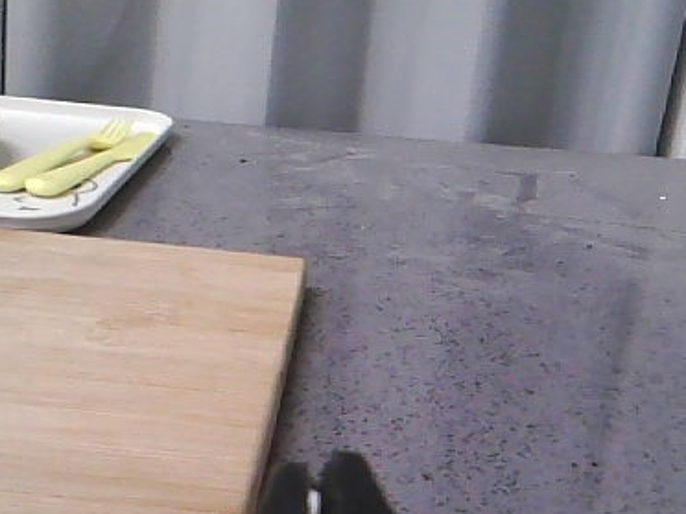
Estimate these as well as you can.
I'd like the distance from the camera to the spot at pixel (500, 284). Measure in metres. About 0.464 metres.
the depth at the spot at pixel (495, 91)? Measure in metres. About 0.761 metres.
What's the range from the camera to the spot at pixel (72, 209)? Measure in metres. About 0.470 metres.
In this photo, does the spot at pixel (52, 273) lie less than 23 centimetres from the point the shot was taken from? No.
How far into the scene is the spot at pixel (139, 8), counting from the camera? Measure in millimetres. About 782 millimetres.
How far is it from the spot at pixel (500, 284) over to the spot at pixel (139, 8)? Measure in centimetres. About 46.7 centimetres.
